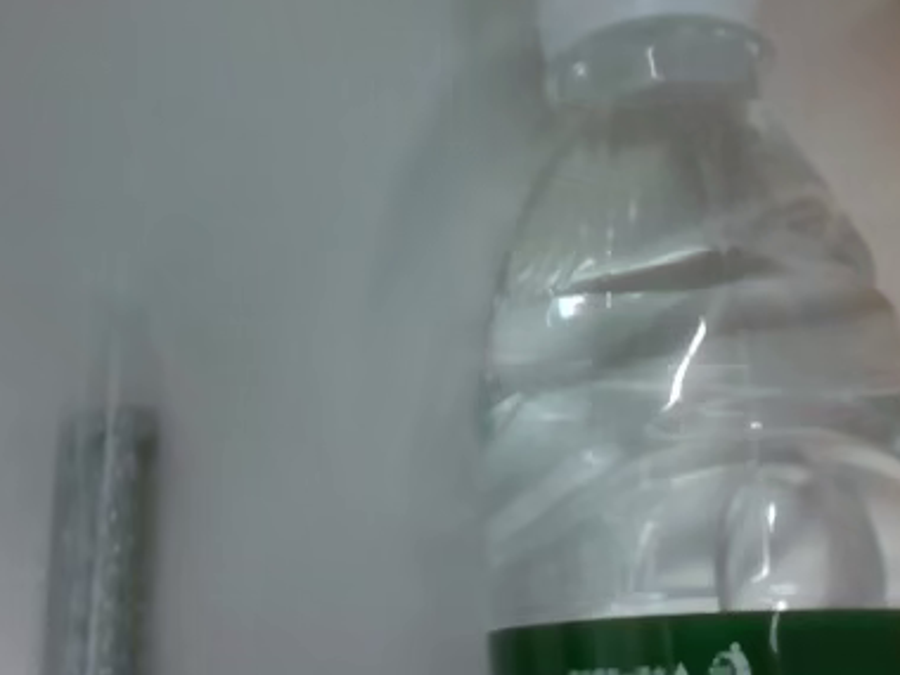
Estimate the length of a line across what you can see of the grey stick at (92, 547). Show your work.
True size ≈ 1.4 cm
Endpoints: (50, 545), (154, 552)
Size in pixels = √((154 - 50)² + (552 - 545)²) = 104 px
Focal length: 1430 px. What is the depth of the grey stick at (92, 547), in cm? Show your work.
Depth = focal length × true size / size in pixels = 1430 × 1.4 / 104 = 19.2 cm
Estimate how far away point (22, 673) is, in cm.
19.9
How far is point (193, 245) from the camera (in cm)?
22.0
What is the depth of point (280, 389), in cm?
21.5
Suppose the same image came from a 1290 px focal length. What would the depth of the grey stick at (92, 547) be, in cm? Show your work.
Depth = focal length × true size / size in pixels = 1290 × 1.4 / 104 = 17.4 cm
